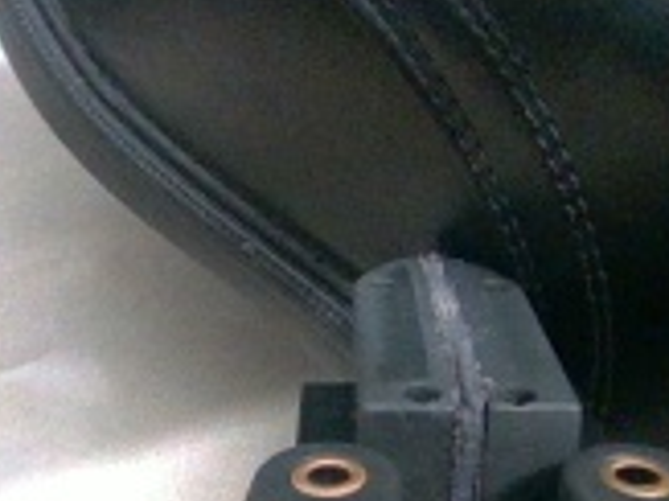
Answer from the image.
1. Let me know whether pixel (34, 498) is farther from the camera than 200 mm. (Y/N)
N
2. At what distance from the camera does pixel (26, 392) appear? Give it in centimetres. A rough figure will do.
18 cm
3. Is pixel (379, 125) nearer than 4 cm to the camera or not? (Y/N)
N
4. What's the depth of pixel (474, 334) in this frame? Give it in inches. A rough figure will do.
4 in
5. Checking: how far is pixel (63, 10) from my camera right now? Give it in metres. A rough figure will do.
0.12 m
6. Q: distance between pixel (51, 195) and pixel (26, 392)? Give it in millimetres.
56 mm
